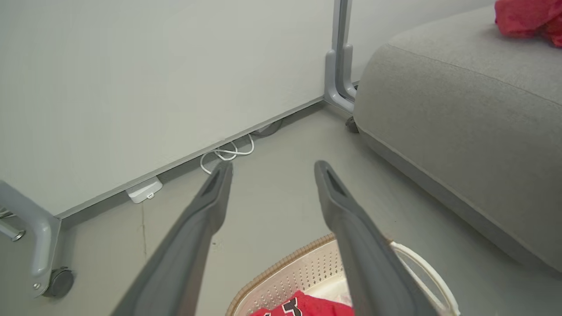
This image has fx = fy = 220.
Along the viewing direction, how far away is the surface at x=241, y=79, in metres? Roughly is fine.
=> Approximately 0.62 m.
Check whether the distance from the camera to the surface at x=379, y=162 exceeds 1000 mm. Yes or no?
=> No.
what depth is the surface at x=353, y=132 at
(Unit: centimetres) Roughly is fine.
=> Approximately 77 cm.
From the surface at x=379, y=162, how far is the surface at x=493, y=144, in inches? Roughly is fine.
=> Approximately 13 in.
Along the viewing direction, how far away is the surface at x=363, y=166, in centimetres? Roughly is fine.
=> Approximately 66 cm.
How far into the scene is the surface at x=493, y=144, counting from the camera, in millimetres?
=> Approximately 331 mm.
